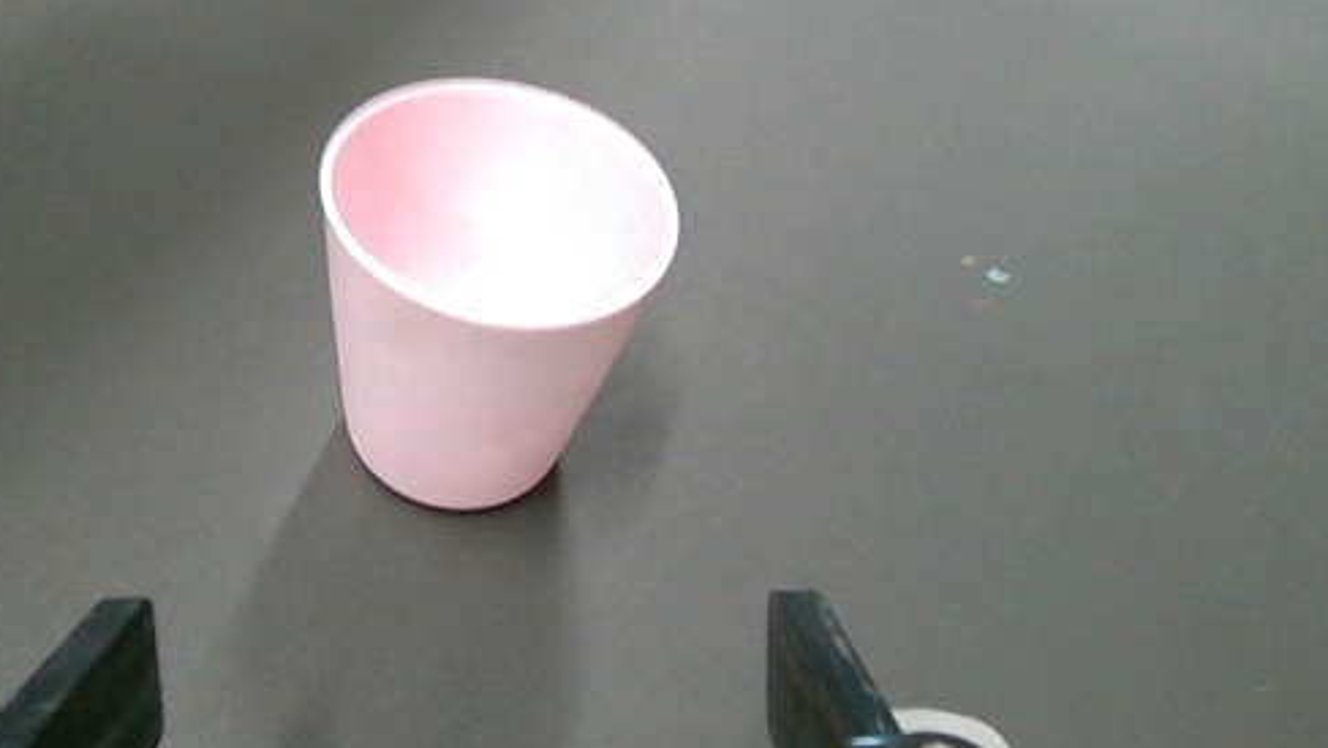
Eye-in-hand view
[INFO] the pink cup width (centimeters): 6.9
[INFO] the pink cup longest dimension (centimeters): 9.9
